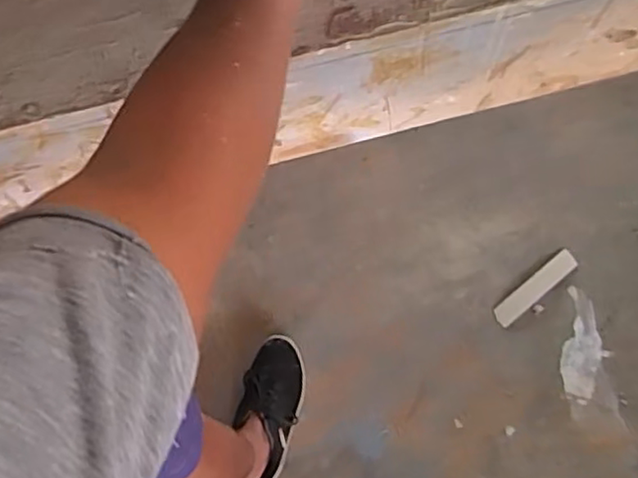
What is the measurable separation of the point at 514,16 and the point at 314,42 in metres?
0.163

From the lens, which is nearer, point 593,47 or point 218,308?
point 593,47

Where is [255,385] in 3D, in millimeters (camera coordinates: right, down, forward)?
(-116, 270, 1168)

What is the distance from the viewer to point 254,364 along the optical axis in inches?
47.26

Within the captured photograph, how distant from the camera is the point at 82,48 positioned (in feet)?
1.640

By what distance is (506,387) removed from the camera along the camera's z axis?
1.194 m

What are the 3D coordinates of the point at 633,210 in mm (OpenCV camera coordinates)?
(658, -59, 1281)

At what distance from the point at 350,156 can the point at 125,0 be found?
0.830 meters

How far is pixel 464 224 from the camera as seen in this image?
1.272 meters

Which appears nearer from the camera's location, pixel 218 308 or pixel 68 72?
pixel 68 72

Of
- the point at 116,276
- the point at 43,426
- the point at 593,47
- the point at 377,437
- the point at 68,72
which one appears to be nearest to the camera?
the point at 43,426

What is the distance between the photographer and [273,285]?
1.272 metres

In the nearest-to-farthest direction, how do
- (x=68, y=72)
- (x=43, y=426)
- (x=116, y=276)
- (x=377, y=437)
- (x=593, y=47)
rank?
1. (x=43, y=426)
2. (x=116, y=276)
3. (x=68, y=72)
4. (x=593, y=47)
5. (x=377, y=437)

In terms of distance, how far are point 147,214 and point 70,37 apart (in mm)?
322

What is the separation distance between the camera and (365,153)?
1309 mm

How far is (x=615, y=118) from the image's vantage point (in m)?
1.317

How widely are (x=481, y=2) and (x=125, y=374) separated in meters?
0.401

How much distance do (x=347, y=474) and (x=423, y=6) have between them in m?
0.938

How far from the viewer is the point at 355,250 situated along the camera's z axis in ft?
4.205

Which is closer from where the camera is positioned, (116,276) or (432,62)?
(116,276)

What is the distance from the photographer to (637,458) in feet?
3.781

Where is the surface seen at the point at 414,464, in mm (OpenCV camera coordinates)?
(181, 425, 1178)

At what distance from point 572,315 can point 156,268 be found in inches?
45.27
